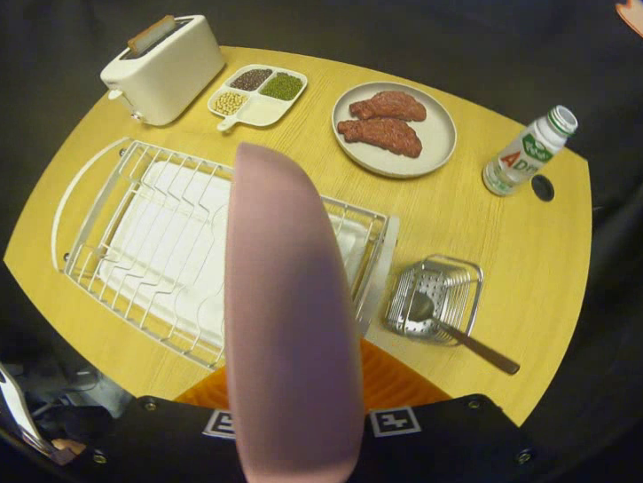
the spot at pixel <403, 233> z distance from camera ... 38 cm.
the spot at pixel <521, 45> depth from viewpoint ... 30 cm.
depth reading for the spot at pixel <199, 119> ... 44 cm.
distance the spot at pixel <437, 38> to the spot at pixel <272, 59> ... 34 cm.
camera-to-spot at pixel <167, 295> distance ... 35 cm.
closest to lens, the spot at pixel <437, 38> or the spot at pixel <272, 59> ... The spot at pixel <437, 38>.
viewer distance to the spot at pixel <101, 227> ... 38 cm.
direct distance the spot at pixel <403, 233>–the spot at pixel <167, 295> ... 34 cm.
